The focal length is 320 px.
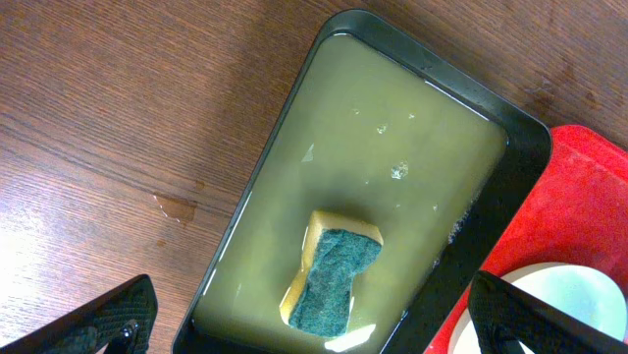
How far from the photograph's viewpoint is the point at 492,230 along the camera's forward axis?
246mm

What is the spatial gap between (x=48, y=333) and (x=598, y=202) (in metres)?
0.394

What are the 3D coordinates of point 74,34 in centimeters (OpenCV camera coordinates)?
(-15.0, -8.9, 19.6)

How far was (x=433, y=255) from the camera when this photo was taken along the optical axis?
0.279 meters

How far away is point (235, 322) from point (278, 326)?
36 millimetres

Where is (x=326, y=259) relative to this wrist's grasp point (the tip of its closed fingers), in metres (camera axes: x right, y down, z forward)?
(0.009, 0.026, 0.139)

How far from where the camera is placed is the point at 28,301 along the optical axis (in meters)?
0.236

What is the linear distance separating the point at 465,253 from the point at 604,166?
6.16 inches

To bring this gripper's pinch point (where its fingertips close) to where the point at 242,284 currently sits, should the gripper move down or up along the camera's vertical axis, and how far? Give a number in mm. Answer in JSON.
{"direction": "down", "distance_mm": 53}

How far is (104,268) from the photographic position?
23.9 cm

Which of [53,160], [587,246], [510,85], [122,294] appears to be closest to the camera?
[122,294]

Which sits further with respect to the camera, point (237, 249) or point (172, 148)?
point (237, 249)

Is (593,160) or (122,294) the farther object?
(593,160)

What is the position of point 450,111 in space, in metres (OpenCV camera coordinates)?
(0.104, -0.051, 0.244)

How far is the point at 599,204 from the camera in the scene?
29.6cm

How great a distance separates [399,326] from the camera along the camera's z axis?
289 millimetres

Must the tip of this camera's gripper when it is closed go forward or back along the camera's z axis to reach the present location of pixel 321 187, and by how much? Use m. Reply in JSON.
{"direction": "forward", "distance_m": 0.150}

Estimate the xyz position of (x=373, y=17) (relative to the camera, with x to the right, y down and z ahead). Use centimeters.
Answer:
(3.3, -9.1, 18.0)

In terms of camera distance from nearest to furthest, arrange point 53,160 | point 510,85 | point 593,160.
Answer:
point 53,160 → point 510,85 → point 593,160

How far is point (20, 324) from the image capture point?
240 mm

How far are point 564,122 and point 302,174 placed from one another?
0.751ft

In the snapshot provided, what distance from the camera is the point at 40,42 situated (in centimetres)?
19.5

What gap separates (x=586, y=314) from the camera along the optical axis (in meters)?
0.325

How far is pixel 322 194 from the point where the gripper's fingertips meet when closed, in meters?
0.153

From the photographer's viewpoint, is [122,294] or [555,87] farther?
[555,87]

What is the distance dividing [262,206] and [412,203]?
122mm

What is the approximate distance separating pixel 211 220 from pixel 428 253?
7.24 inches
